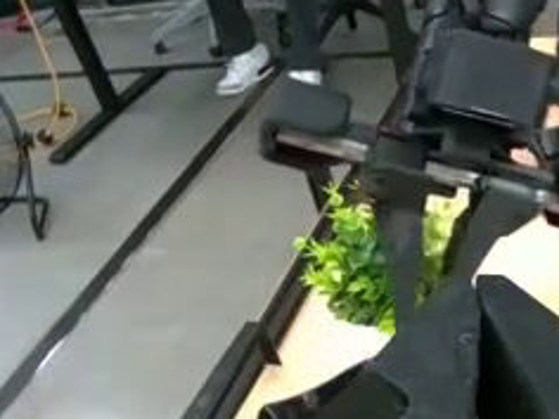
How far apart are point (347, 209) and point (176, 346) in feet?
4.421

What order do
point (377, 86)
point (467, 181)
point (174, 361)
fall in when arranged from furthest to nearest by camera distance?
point (377, 86) > point (174, 361) > point (467, 181)

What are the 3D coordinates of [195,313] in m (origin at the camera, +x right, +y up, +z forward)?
(-0.192, -0.248, 1.910)

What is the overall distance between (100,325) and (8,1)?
2826mm

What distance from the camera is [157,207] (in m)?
2.363

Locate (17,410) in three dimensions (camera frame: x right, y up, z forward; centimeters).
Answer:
(-56.6, -44.2, 181.9)

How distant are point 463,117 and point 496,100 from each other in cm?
2.3

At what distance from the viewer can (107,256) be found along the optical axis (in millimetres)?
2231

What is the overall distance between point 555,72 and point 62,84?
3.238 m

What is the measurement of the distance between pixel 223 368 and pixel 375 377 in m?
0.596

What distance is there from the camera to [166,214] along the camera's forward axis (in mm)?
2341

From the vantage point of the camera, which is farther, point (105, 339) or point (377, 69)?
point (377, 69)

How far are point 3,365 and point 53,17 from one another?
8.254 ft

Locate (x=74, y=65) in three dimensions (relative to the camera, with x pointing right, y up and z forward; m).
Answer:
(-0.882, 0.640, 3.529)

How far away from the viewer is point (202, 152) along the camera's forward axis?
257.2 cm

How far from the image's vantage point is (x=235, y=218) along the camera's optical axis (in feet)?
7.257

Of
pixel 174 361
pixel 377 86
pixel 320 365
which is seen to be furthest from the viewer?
pixel 377 86

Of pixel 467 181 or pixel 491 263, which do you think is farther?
pixel 491 263

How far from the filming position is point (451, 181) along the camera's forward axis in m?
0.356

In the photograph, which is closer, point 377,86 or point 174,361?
point 174,361

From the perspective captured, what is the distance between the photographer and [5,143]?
249.1 centimetres

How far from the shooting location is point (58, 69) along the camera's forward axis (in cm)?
352.4

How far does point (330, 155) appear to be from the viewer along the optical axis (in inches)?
15.46
